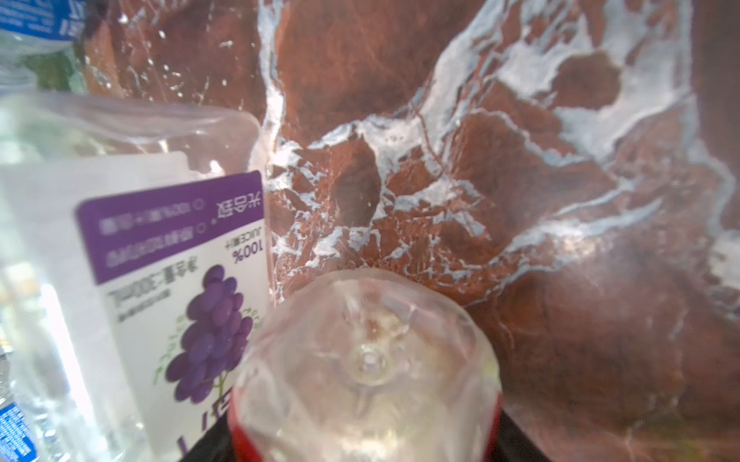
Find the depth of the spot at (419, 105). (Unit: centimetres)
7.8 centimetres.

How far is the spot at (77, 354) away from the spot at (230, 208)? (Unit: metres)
0.047 metres.

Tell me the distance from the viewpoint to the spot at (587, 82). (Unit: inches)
2.5 inches.

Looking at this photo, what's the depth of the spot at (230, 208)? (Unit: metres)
0.084 metres.

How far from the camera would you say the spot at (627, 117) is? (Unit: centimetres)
6.2 centimetres.

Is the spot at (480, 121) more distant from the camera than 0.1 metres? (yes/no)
No.

